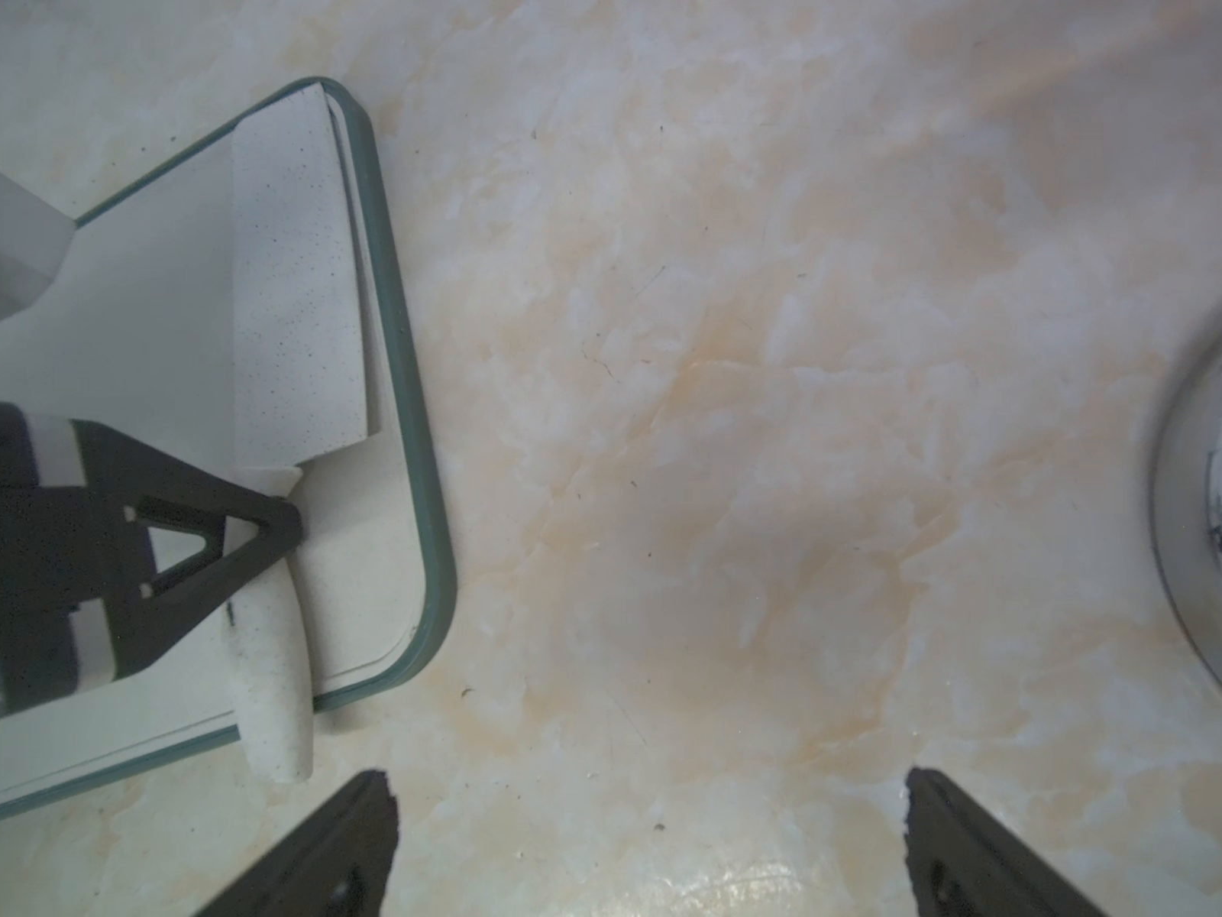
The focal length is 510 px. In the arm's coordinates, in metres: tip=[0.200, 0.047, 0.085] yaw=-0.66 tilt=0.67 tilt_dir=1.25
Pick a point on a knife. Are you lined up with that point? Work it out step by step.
Knife: at (291, 303)
Going straight down, the gripper lands at: (719, 672)
Error right in the image ≈ -0.194 m
Error up in the image ≈ 0.141 m
Image right, in the arm's axes = (cos(yaw), sin(yaw)) = (cos(-0.66), sin(-0.66)) = (0.790, -0.613)
Image up, in the arm's axes = (-sin(yaw), cos(yaw)) = (0.613, 0.790)
Move = error right × image right + error up × image up = -0.194 × (0.790, -0.613) + 0.141 × (0.613, 0.790) = (-0.067, 0.230) m
Target = tip + move = (0.200, 0.047) + (-0.067, 0.230) = (0.133, 0.277) m
Distance to move = √((-0.067)² + 0.230²) = 0.240 m
Lined up (within 0.02 m)? 0.240 ≥ 0.02, so no
